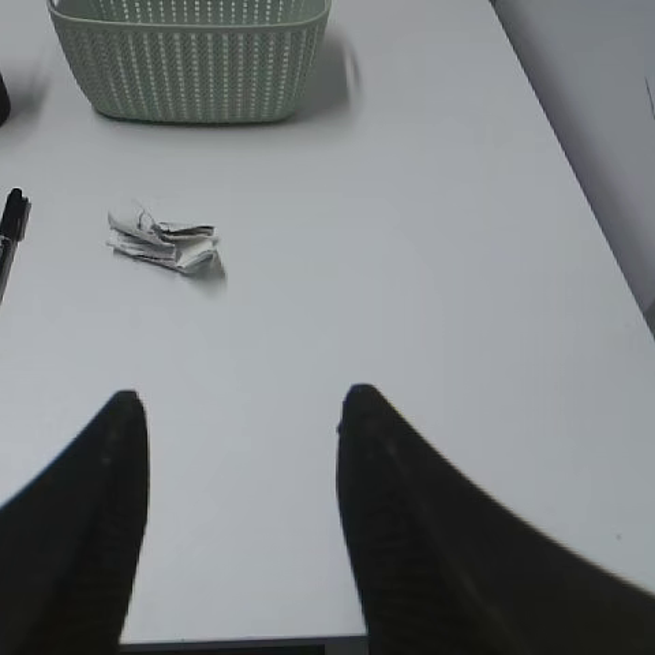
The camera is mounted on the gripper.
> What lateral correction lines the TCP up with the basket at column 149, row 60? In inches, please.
2.3 inches to the left or so.
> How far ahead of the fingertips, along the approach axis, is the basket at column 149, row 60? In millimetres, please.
388 millimetres along the approach axis.
